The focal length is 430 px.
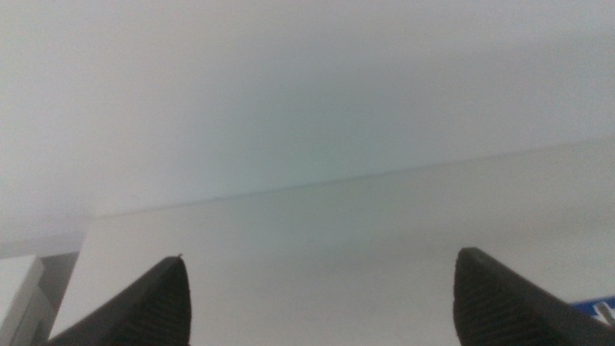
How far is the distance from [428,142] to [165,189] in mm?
397

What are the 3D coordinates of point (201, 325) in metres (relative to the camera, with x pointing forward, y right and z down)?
(0.461, -0.117, 0.158)

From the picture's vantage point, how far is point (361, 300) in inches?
18.77

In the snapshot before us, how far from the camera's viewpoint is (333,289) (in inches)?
19.31

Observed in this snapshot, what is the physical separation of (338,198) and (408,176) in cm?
12.0

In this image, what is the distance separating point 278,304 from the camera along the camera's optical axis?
47.6 centimetres

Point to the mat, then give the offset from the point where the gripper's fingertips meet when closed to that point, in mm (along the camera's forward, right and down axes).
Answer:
[598, 308], offset (321, 285, 106)

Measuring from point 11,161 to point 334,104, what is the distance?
1.437 feet

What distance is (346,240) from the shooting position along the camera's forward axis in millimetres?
562

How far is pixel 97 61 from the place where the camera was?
52.6 cm

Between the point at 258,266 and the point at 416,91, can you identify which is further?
the point at 416,91

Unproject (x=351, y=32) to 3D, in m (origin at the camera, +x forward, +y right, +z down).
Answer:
(0.547, 0.049, -0.180)

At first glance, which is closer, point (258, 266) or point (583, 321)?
point (583, 321)

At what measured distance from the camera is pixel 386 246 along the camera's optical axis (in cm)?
54.8

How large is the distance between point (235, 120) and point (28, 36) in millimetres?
256

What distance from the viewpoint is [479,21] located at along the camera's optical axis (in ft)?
1.847

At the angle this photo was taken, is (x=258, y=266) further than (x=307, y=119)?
No

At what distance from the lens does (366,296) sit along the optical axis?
481mm
